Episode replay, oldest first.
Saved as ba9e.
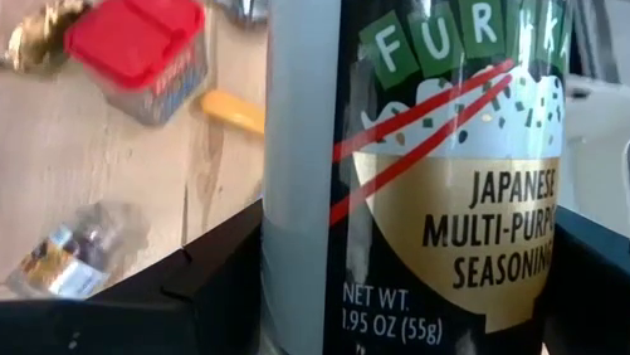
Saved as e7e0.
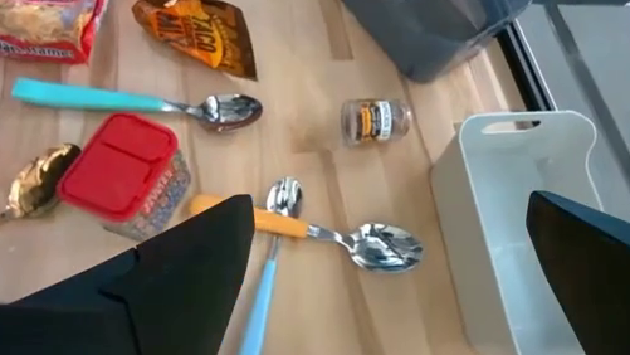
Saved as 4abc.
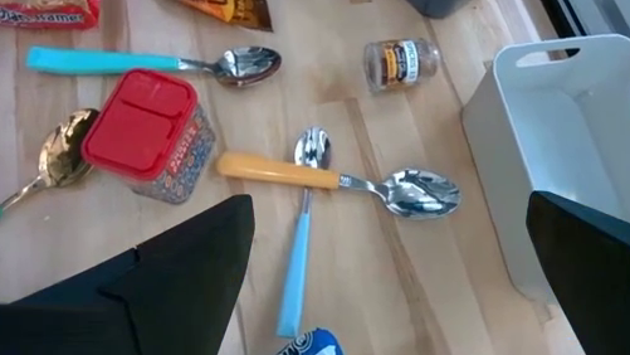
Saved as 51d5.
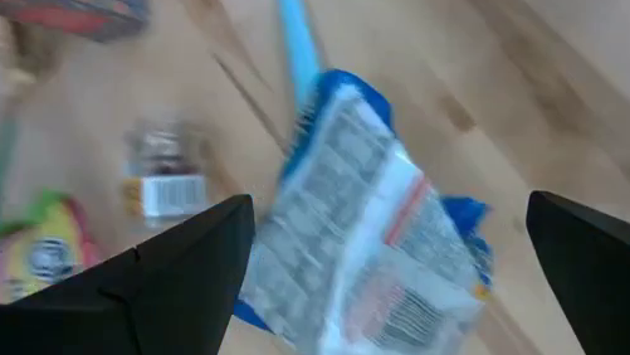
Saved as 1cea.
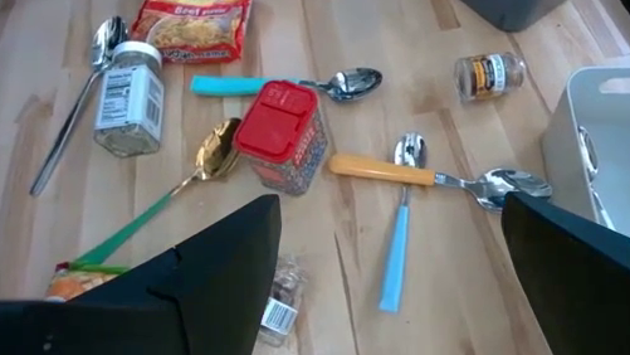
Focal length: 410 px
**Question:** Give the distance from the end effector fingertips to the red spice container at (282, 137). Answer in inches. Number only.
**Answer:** 8.2

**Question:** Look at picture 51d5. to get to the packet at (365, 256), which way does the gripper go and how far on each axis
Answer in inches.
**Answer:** left: 0.4, down: 1.2, forward: 1.0

